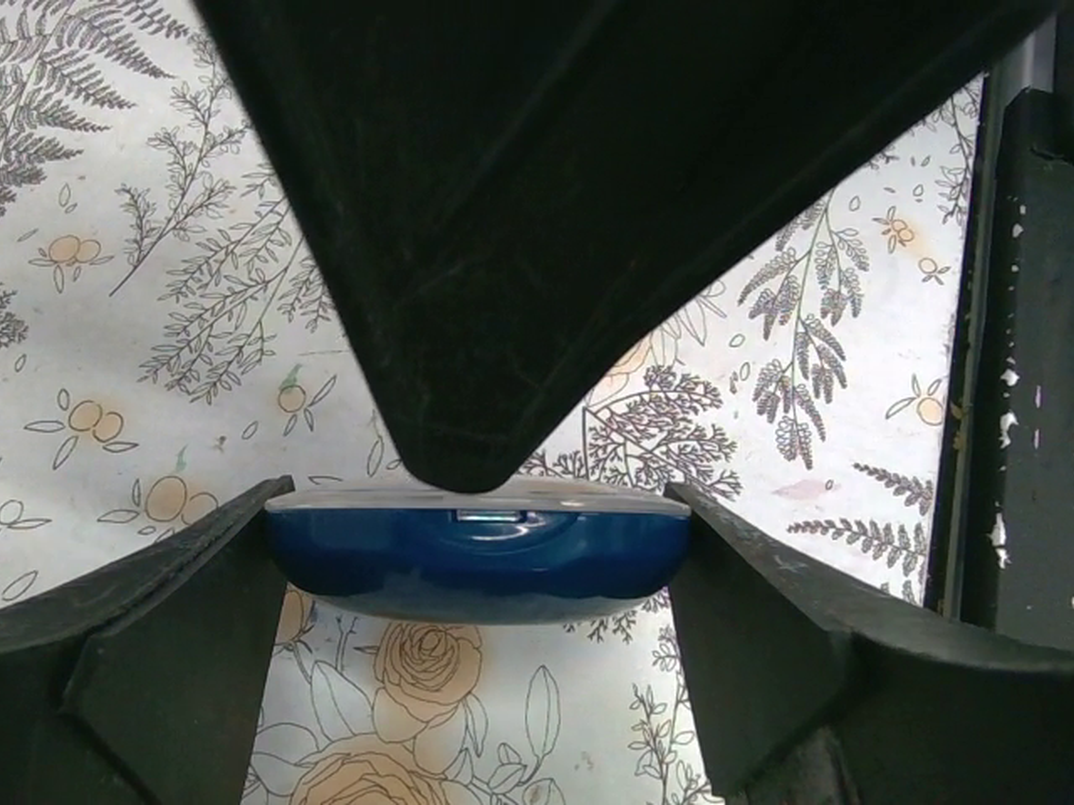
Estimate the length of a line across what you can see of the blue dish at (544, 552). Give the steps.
True size ≈ 6.4 cm
Edge pixels: (272, 550), (685, 550)
Apparent size = 685 - 272 = 413 px
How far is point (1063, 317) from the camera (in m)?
0.219
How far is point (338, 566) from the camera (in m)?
0.104
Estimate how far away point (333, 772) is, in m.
0.168
